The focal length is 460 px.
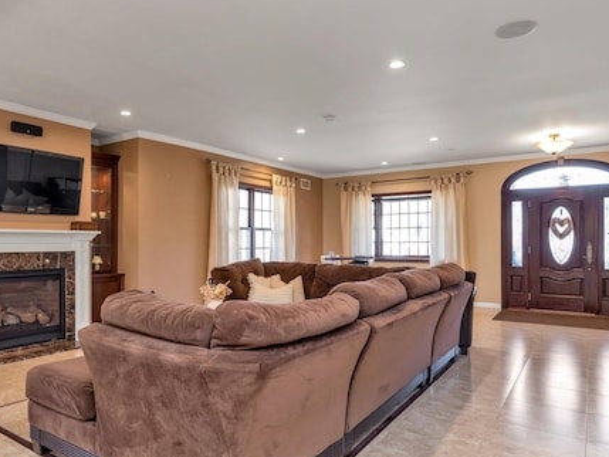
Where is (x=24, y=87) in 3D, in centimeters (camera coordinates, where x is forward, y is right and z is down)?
(413, -258, -130)

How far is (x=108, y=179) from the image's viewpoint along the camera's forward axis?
5.95 metres

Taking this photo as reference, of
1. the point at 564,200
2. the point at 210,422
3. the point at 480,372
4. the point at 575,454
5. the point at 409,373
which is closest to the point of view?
the point at 210,422

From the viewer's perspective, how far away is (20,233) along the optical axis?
461cm

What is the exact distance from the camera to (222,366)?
1621 mm

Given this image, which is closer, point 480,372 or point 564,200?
point 480,372

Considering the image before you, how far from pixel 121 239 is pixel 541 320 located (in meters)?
6.05

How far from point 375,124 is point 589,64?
91.4 inches

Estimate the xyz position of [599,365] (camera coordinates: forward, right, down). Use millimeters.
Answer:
(4421, 2781, 1292)

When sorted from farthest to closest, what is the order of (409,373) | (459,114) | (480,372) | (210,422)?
1. (459,114)
2. (480,372)
3. (409,373)
4. (210,422)

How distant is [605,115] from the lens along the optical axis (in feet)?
17.3

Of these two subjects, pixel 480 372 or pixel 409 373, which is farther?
pixel 480 372

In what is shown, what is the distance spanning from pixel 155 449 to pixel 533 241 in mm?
7272

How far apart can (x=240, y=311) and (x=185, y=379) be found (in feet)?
1.07

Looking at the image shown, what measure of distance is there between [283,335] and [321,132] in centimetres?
452

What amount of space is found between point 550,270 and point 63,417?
7398 millimetres

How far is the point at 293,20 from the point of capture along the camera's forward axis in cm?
288

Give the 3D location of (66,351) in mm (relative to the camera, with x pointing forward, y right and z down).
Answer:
(4850, -2567, 1321)

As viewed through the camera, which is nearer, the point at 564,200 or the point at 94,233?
the point at 94,233

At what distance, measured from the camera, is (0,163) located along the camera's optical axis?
452cm

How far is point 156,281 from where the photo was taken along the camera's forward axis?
236 inches

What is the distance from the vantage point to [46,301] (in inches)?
195

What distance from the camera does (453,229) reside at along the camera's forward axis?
8.12m
